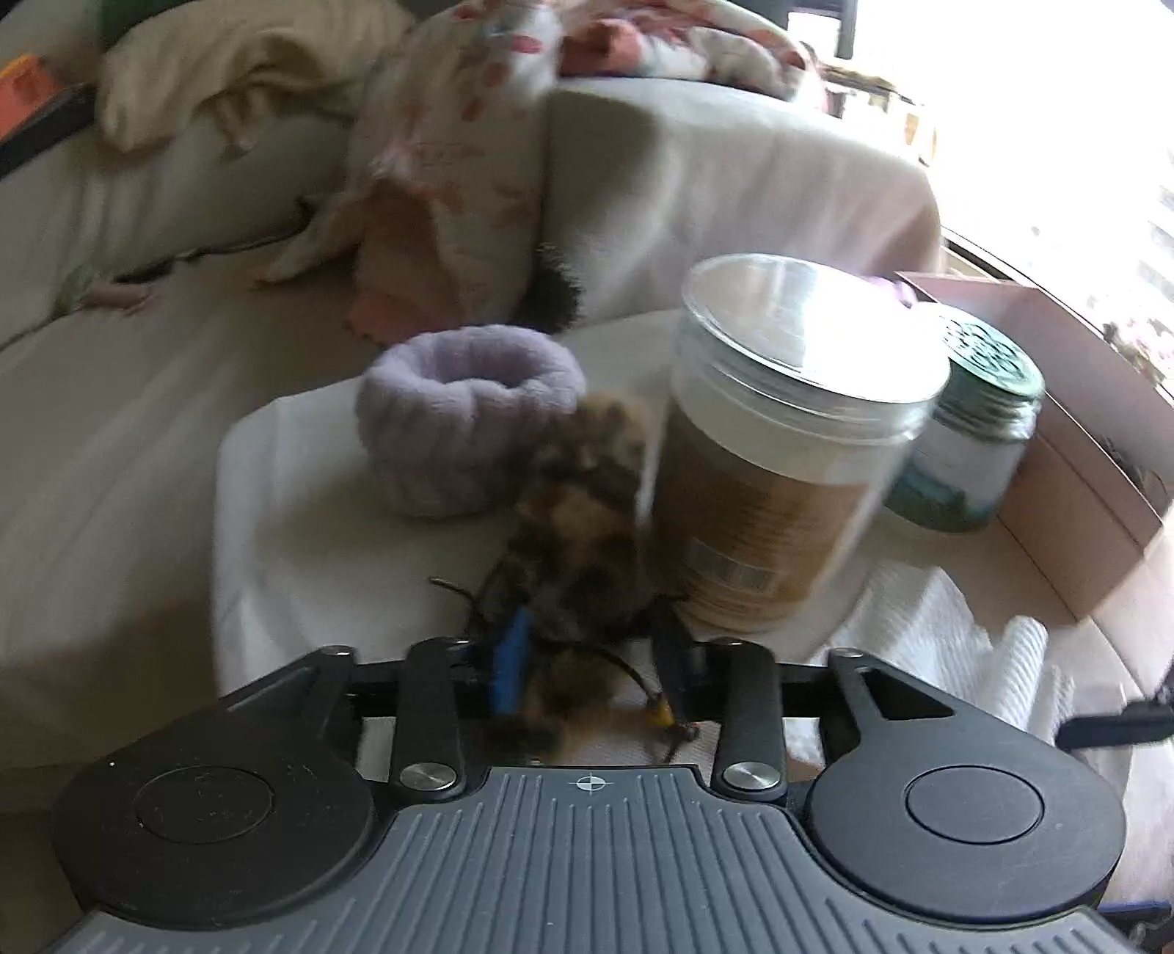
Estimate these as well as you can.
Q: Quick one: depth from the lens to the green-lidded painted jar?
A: 6.8 inches, roughly.
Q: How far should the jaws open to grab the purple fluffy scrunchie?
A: 3.2 inches or so.
